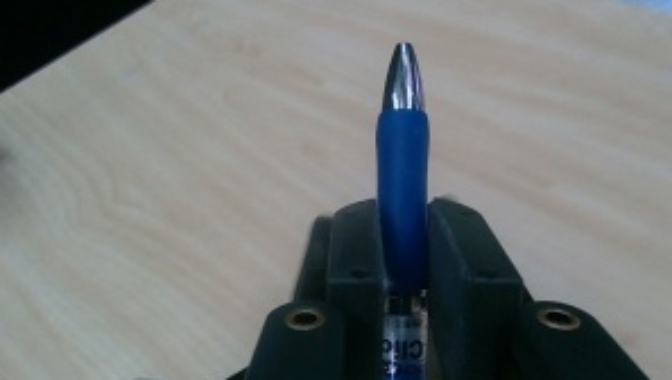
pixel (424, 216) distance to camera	11.4 centimetres.
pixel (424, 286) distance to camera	10.6 centimetres.
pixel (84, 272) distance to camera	28.8 centimetres.
